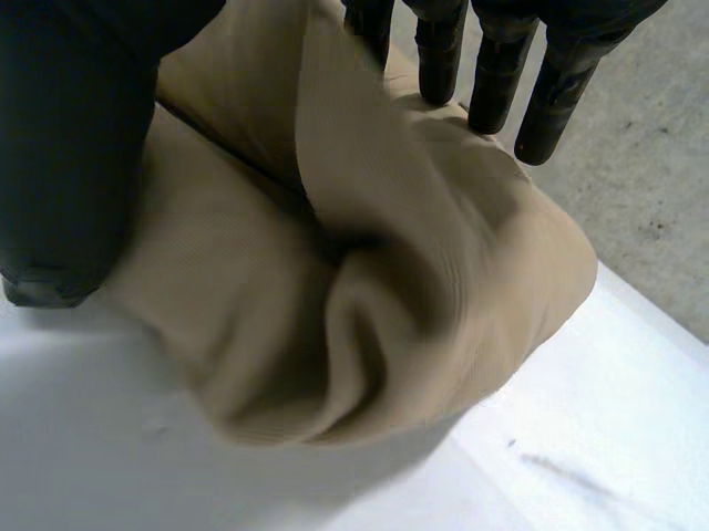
**Camera distance of the point at column 605, row 385 (cm)?**
I'd say 23.3 centimetres.

**Depth estimate for the point at column 585, row 231, please. (Unit: cm)**
The depth is 59.3 centimetres.

**Range to the point at column 667, row 59 (cm)?**
52.2 centimetres from the camera.

